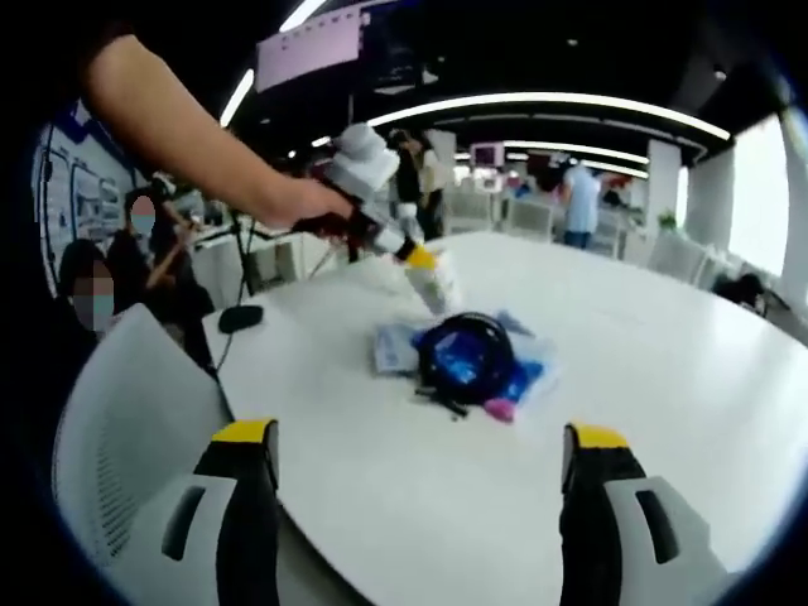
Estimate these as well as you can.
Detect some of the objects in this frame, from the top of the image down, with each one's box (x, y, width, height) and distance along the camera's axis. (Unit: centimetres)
white chair: [443, 192, 51, 43]; 278.3 cm
white chair: [505, 197, 51, 44]; 237.2 cm
white chair: [590, 210, 37, 49]; 232.6 cm
black computer mouse: [218, 306, 45, 29]; 41.8 cm
black cable coil: [417, 312, 98, 93]; 28.0 cm
pink object: [484, 399, 31, 24]; 24.7 cm

